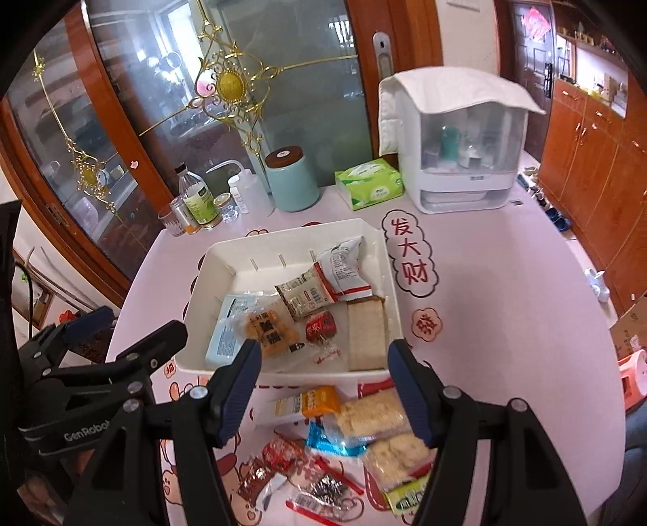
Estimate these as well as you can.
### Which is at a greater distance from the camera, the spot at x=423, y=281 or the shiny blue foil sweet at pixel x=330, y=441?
spot at x=423, y=281

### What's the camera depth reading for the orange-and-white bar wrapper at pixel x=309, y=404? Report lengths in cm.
28.7

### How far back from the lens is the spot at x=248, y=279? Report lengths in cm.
47.4

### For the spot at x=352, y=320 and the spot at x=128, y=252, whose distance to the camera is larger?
spot at x=128, y=252

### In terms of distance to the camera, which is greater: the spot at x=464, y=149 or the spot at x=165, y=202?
spot at x=165, y=202

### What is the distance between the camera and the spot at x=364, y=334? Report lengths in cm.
34.8

